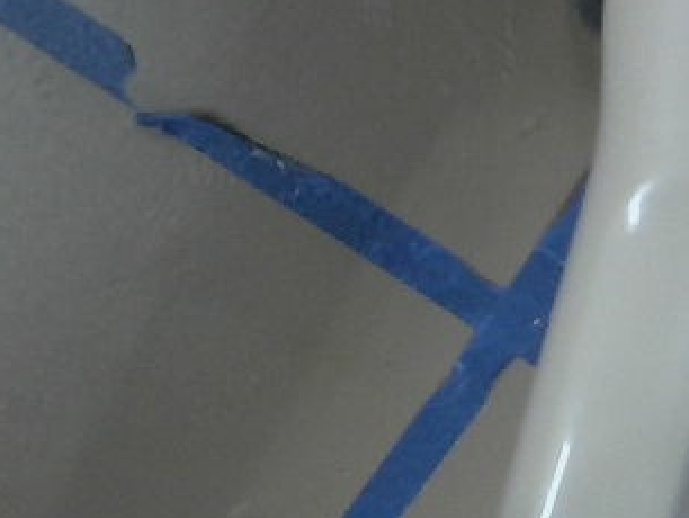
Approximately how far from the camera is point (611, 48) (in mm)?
126

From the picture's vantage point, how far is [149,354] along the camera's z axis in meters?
0.209

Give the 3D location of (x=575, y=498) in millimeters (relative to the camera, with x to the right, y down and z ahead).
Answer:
(28, 29, 123)

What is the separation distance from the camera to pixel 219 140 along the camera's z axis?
0.195 m

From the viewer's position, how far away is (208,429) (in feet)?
0.694

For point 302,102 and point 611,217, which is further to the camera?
point 302,102

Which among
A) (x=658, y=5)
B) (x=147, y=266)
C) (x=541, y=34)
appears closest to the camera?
(x=658, y=5)

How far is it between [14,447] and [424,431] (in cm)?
8.4

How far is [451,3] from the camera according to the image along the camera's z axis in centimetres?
18.4

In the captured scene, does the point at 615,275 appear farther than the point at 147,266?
No

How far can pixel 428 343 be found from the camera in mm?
200

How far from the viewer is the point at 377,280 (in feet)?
0.651

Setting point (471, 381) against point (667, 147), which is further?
point (471, 381)

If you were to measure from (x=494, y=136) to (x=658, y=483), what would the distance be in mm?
83

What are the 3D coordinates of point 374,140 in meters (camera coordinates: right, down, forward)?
(0.006, -0.022, 0.192)

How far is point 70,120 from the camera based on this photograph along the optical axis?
0.198 metres

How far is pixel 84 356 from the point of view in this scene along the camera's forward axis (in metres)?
0.211

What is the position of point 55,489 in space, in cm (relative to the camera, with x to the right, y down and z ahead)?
(-5.9, 4.8, 22.0)

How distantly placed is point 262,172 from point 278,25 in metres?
0.027

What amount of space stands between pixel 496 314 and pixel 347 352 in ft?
0.098

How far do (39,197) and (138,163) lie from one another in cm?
2.0

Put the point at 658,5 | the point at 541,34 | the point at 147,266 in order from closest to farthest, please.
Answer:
the point at 658,5 → the point at 541,34 → the point at 147,266

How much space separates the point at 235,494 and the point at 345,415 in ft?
0.096
